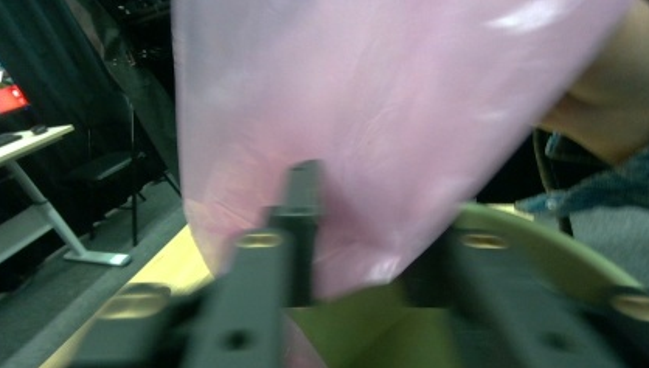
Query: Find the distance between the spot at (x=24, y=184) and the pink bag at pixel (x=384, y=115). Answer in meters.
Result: ~2.09 m
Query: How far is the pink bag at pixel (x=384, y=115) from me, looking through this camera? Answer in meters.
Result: Maybe 0.11 m.
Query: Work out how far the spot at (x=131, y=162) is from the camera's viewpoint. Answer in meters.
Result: About 1.83 m.
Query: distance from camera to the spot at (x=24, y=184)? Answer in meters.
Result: 1.60 m or so.
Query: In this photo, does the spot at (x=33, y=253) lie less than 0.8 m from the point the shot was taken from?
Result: Nope.
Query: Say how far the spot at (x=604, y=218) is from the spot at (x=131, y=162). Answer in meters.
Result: Close to 2.23 m.
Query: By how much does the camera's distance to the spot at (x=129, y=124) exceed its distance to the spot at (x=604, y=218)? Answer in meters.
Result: Depth difference is 0.64 m.
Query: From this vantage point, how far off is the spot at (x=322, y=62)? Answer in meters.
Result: 0.13 m.
